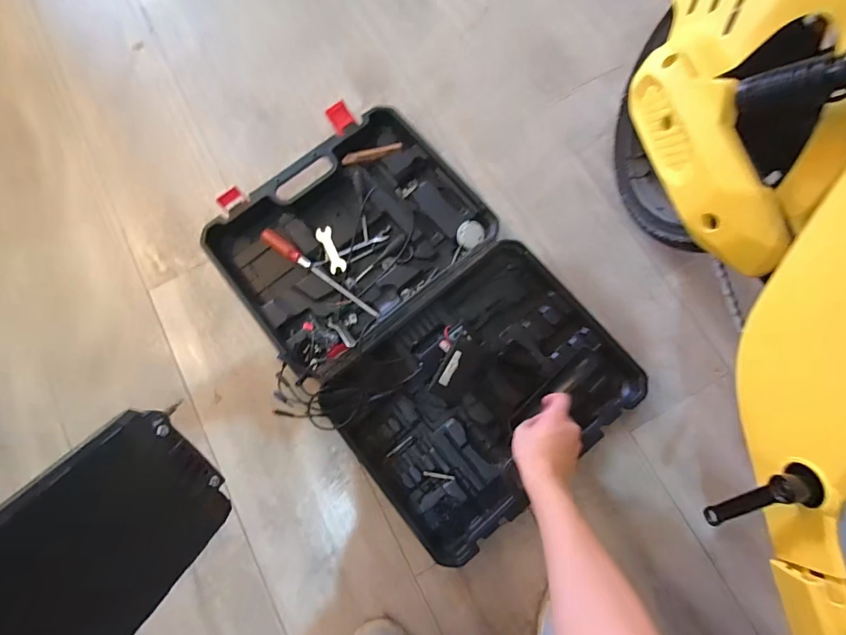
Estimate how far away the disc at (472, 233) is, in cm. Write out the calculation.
Opposite edges: (470, 220), (470, 250)
Real size ≈ 5.1 cm
Size in pixels = 250 − 220 = 30 px
Focal length ≈ 420 px
Depth = focal length × real size / size in pixels = 420 × 5.1 / 30 = 71.4 cm
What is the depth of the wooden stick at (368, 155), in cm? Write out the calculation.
Opposite edges: (341, 161), (402, 147)
Real size ≈ 11.2 cm
Size in pixels = √((402 − 341)² + (161 − 147)²) = 63 px
Depth = focal length × real size / size in pixels = 420 × 11.2 / 63 = 74.7 cm
